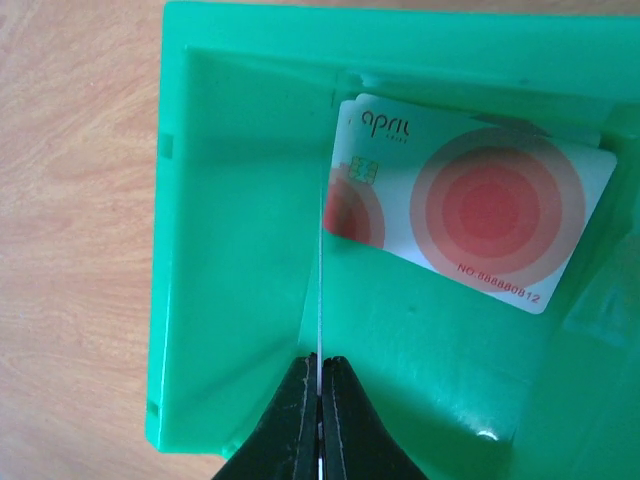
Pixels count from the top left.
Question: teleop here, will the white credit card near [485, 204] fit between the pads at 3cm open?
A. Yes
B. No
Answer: B

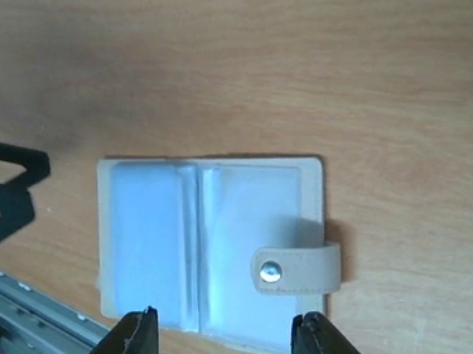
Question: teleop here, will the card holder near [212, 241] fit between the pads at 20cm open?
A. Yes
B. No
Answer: A

